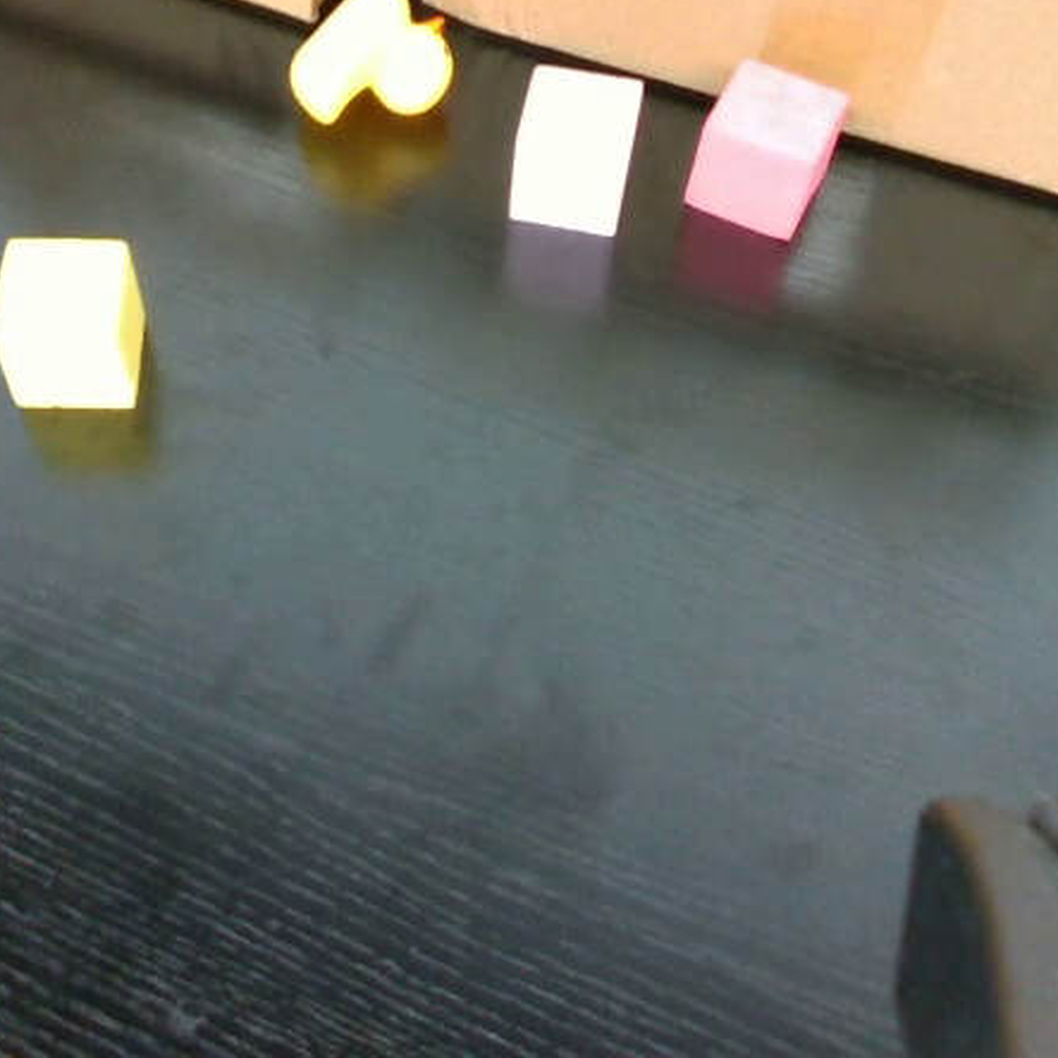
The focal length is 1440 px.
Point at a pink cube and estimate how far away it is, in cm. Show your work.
Pixel: (770, 132)
Edge pixels: (706, 127), (824, 171)
Apparent size = √((824 − 706)² + (171 − 127)²) = 126 px
Physical size ≈ 4.0 cm
Depth = focal length × physical size / apparent size = 1440 × 4.0 / 126 = 45.7 cm
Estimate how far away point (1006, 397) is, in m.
0.453
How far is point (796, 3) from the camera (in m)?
0.472
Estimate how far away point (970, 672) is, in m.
0.400
